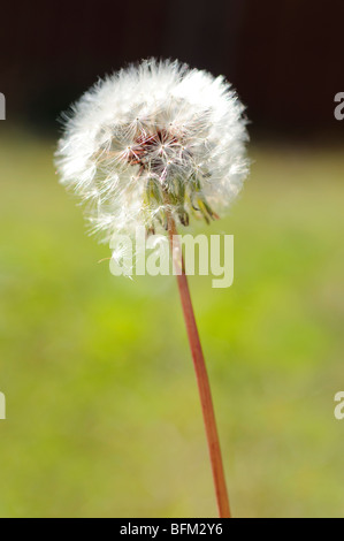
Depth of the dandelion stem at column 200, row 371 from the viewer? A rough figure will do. 22 centimeters
